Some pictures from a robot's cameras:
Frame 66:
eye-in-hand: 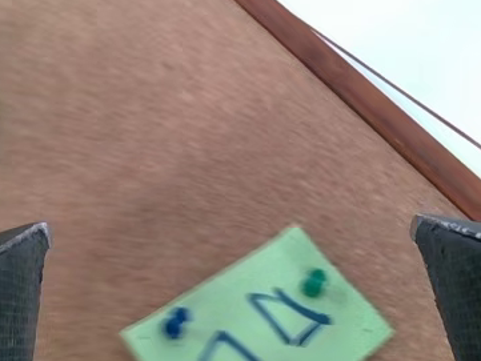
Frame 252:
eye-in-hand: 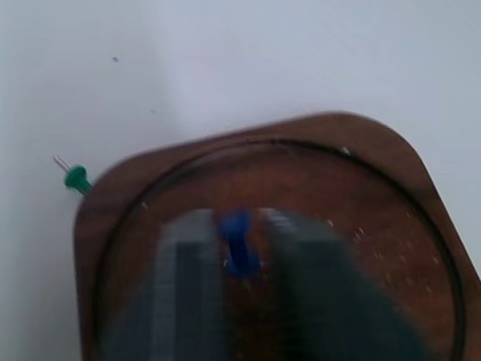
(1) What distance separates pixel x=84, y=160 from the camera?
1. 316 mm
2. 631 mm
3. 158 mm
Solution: 3. 158 mm
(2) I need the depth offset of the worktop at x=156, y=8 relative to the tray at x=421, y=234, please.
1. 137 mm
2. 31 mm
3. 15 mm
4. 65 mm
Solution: 4. 65 mm
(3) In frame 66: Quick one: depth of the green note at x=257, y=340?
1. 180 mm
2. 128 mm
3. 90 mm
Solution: 1. 180 mm
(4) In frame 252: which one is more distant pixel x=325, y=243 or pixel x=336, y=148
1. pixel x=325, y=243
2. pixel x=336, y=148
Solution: 2. pixel x=336, y=148
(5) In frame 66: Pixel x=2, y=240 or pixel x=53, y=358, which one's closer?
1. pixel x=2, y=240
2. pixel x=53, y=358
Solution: 1. pixel x=2, y=240
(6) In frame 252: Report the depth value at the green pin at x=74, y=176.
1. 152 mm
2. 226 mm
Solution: 1. 152 mm
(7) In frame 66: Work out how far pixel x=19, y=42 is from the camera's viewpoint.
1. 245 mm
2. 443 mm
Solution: 1. 245 mm
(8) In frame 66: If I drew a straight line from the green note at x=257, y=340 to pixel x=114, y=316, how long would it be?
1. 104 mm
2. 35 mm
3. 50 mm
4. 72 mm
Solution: 3. 50 mm
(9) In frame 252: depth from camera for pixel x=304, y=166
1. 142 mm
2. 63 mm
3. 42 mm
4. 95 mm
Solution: 1. 142 mm
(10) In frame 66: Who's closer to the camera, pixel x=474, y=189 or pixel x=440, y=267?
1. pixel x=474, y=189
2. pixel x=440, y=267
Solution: 2. pixel x=440, y=267
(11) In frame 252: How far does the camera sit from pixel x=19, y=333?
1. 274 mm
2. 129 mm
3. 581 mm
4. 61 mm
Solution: 2. 129 mm
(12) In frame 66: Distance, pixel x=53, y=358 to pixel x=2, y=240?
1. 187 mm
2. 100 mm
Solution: 2. 100 mm
